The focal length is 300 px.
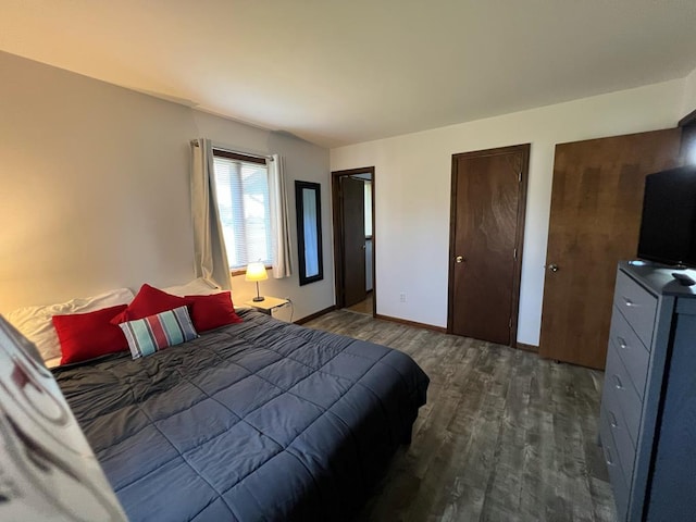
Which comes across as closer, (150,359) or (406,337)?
(150,359)

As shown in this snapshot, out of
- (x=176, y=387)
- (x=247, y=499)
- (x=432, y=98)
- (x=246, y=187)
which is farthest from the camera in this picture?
(x=246, y=187)

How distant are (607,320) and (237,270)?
3.44m

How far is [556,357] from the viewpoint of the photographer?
2.74 m

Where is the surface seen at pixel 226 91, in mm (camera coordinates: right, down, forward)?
(-943, -1315, 2299)

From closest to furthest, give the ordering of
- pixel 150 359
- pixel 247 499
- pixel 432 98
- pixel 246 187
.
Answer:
pixel 247 499
pixel 150 359
pixel 432 98
pixel 246 187

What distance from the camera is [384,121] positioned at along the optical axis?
3.02 m

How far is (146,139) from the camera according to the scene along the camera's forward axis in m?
2.37

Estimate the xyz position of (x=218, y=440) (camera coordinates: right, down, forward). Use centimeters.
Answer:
(-49, 68, 112)

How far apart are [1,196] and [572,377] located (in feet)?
14.1

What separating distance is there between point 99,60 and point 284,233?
6.54 ft

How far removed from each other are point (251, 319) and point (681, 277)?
2502 millimetres

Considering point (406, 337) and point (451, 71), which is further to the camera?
point (406, 337)

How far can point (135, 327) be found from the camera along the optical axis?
1873 mm

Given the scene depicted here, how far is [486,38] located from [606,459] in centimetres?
239

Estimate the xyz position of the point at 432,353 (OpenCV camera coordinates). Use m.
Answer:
(0.86, 0.95, 3.00)

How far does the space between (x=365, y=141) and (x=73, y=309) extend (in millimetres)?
3323

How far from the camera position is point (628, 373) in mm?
1350

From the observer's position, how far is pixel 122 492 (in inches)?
35.4

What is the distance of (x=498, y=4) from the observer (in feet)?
4.65

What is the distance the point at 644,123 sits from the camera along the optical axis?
235 centimetres

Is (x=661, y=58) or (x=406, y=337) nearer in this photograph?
(x=661, y=58)

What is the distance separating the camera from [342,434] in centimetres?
119
